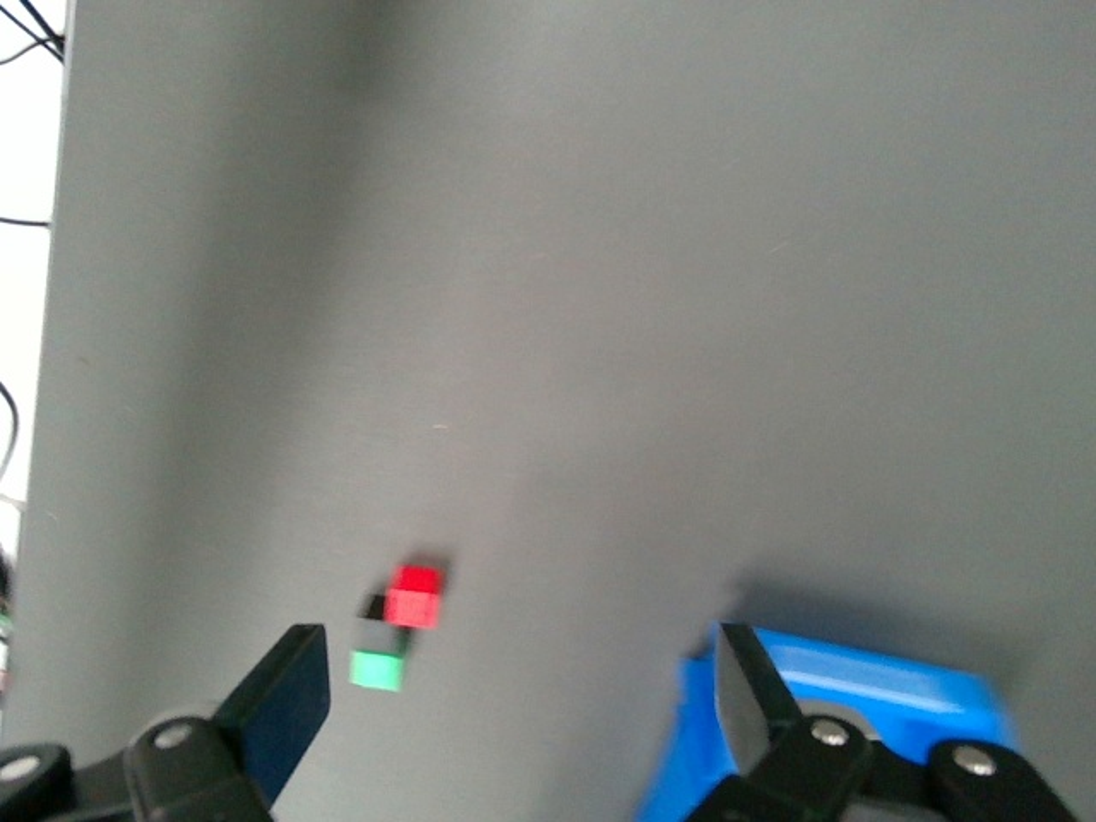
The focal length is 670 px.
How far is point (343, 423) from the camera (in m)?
0.527
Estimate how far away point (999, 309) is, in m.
0.510
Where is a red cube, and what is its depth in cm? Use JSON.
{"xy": [413, 603], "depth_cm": 55.1}
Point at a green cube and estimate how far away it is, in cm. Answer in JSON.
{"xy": [374, 668], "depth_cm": 56.9}
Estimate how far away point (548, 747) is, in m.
0.646
